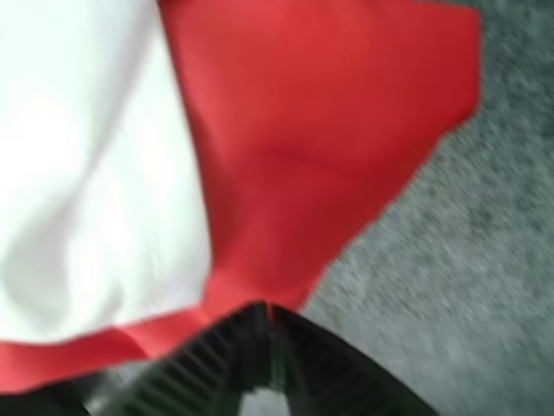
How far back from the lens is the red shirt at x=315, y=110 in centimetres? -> 11
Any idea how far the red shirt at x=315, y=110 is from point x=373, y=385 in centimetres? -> 5
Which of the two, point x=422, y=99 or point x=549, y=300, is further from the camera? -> point x=549, y=300
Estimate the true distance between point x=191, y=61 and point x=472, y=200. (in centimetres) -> 11
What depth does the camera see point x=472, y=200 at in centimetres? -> 18
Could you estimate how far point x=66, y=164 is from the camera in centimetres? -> 10
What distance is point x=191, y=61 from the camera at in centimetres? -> 11
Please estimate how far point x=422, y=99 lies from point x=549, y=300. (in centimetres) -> 12
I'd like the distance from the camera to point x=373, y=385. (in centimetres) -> 10
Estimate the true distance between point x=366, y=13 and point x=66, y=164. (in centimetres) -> 6
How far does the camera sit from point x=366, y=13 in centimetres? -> 11
